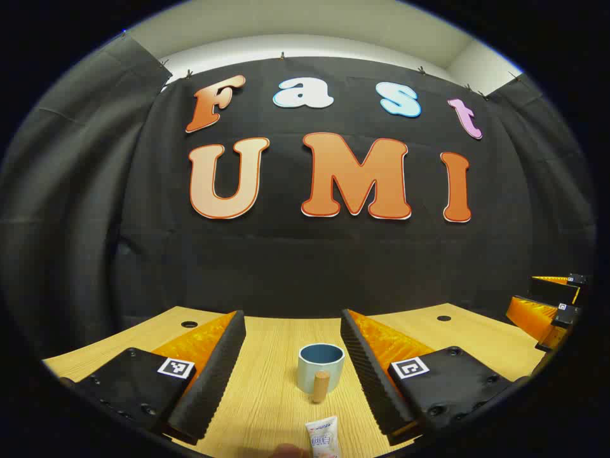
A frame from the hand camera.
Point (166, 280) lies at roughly 72.9 centimeters from the camera.
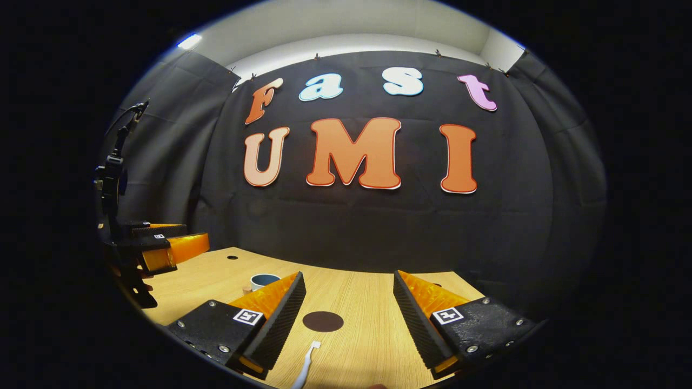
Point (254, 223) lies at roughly 76.5 centimeters from the camera.
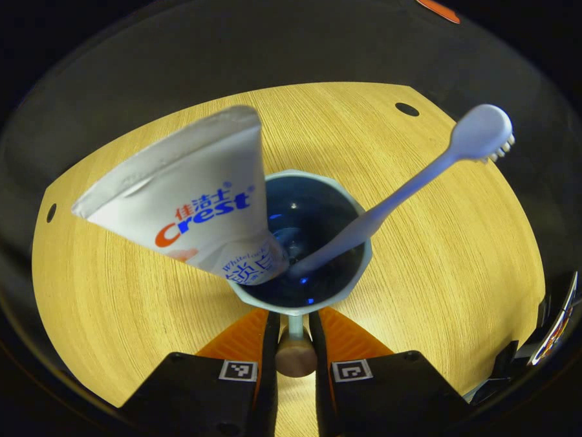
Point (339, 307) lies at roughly 19.6 centimeters from the camera.
